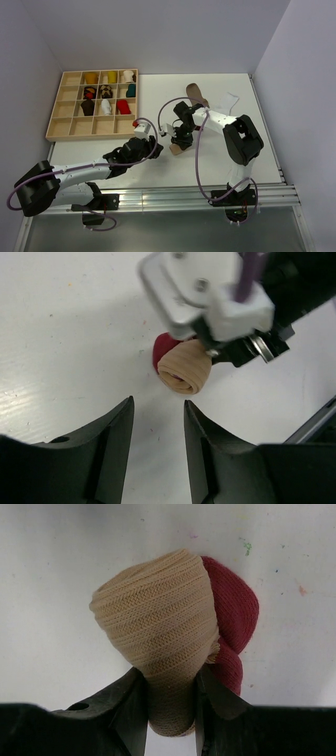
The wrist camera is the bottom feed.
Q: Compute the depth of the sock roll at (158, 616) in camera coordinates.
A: 10.0 centimetres, roughly.
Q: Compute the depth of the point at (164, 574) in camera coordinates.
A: 10.2 centimetres, roughly.
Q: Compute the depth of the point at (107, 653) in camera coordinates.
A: 18.5 centimetres, roughly.
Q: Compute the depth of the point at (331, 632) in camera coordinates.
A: 13.8 centimetres, roughly.
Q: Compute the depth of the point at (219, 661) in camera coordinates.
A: 12.8 centimetres, roughly.
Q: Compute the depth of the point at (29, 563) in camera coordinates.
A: 16.6 centimetres, roughly.
